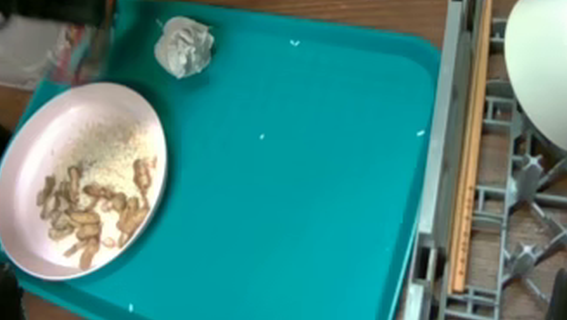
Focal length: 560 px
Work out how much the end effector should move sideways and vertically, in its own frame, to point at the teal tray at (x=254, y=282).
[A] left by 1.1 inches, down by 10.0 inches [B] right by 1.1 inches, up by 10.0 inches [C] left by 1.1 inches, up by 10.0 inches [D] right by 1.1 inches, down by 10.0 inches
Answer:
A
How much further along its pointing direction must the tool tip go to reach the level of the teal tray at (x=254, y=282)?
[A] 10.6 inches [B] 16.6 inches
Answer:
A
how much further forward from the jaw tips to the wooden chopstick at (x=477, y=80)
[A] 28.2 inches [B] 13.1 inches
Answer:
B
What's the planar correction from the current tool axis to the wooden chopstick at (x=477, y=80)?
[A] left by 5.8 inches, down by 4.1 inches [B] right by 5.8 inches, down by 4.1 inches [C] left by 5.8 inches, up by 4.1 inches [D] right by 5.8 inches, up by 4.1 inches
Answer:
B
